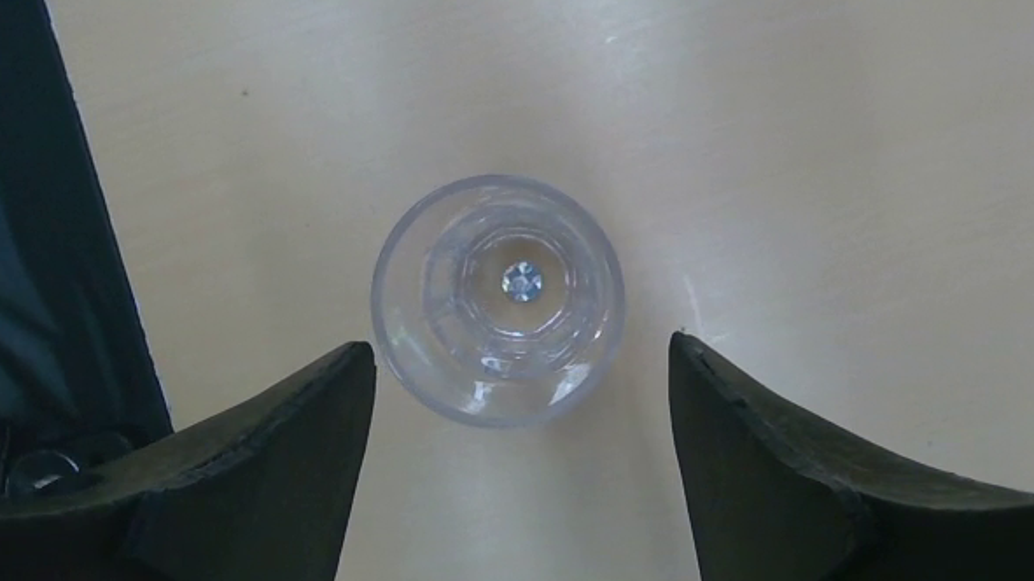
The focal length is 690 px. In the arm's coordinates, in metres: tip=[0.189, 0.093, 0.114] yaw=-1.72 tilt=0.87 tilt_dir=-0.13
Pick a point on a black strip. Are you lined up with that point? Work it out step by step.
Black strip: pixel (42, 191)
Spot straight below the gripper: (538, 320)
Error right in the picture ≈ -0.179 m
Error up in the picture ≈ 0.049 m
Picture right, in the arm's axes = (cos(yaw), sin(yaw)) = (cos(-1.72), sin(-1.72)) = (-0.149, -0.989)
Picture up, in the arm's axes = (-sin(yaw), cos(yaw)) = (0.989, -0.149)
Move = error right × picture right + error up × picture up = -0.179 × (-0.149, -0.989) + 0.049 × (0.989, -0.149) = (0.075, 0.170) m
Target = tip + move = (0.189, 0.093) + (0.075, 0.170) = (0.264, 0.263) m
Distance to move = √(0.075² + 0.170²) = 0.186 m
Lined up (within 0.02 m)? 0.186 ≥ 0.02, so no
